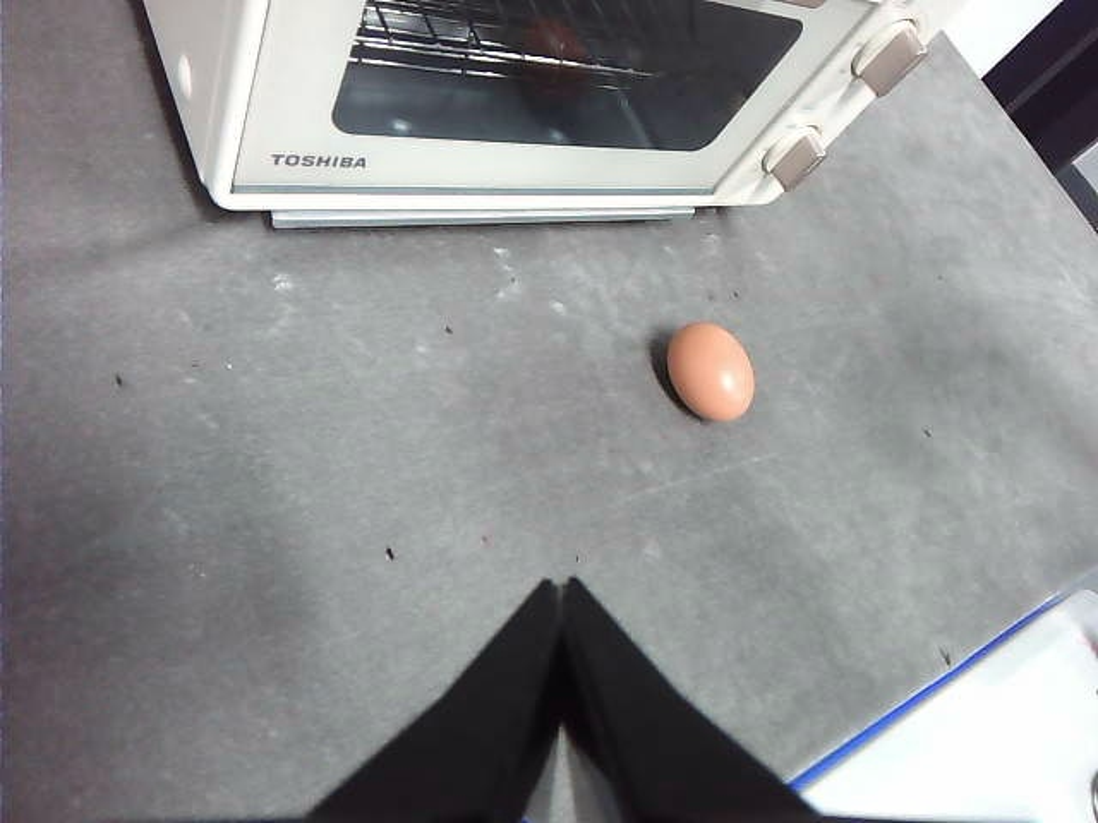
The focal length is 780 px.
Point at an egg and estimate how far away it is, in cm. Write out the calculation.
Pixel: (711, 372)
Edge pixels: (674, 335), (747, 408)
Span in the image = sqrt((747 - 674)^2 + (408 - 335)^2) = 103 px
Physical span: about 5.8 cm
Distance from the camera = focal length * physical span / span in the image = 780 * 5.8 / 103 = 43.9 cm
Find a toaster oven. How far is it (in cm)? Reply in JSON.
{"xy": [333, 112], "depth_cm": 31.3}
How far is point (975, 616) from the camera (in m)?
0.473
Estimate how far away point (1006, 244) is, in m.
0.763
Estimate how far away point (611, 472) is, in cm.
39.8
